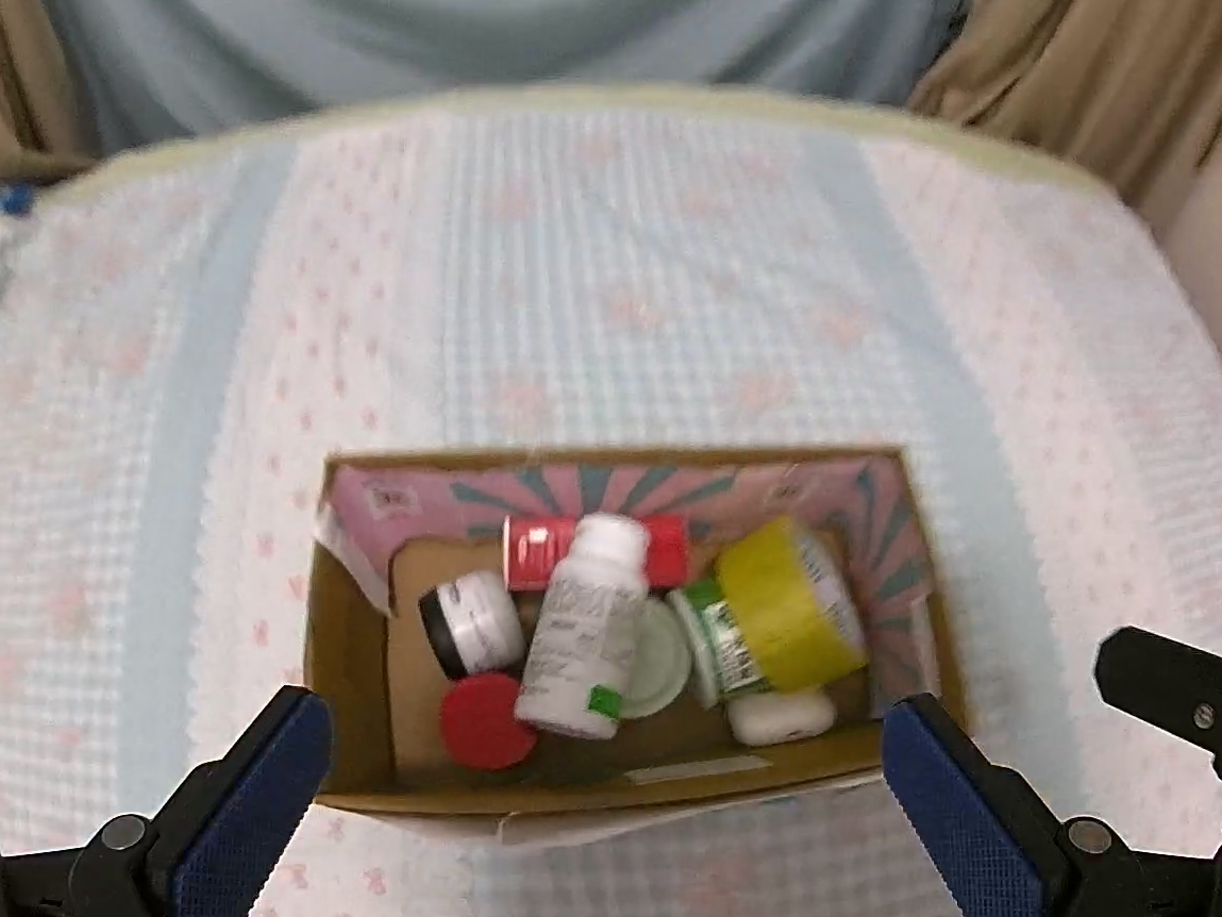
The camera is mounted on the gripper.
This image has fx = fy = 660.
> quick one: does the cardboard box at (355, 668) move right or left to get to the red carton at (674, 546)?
Right.
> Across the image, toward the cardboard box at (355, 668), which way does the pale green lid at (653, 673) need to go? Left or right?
Left.
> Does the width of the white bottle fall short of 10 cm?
Yes.
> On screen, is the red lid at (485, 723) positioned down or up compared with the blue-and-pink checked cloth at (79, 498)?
Down.
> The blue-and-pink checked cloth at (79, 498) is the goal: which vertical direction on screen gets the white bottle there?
Up.
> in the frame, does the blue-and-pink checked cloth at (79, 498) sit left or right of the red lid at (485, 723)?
Left.
